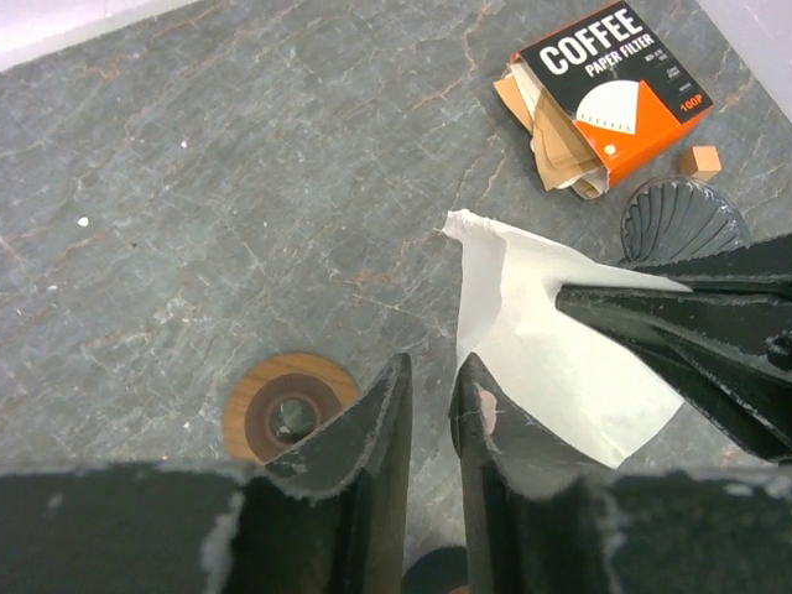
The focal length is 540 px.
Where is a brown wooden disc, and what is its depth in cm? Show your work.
Position in the image: (302, 378)
Endpoints: (226, 438), (335, 363)
Span in pixels = sqrt((335 - 226)^2 + (438 - 363)^2) = 132 px
Physical span ≈ 9.3 cm
Distance = focal length * physical span / span in pixels = 540 * 9.3 / 132 = 38.0 cm
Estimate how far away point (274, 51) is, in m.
0.475
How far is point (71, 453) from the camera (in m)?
0.372
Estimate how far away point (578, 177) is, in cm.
46.5
